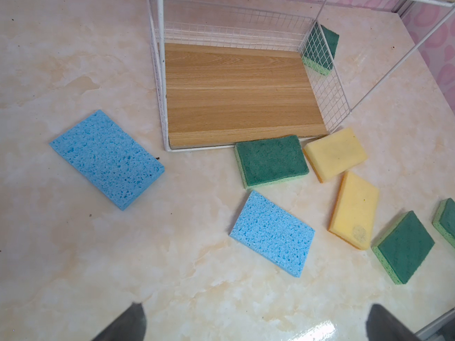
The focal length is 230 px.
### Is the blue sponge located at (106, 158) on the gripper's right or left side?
left

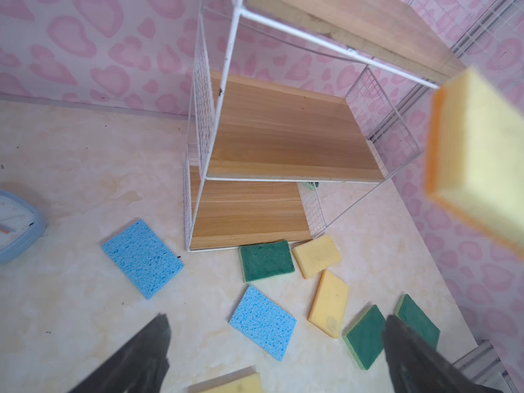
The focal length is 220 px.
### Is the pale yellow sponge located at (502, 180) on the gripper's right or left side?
right

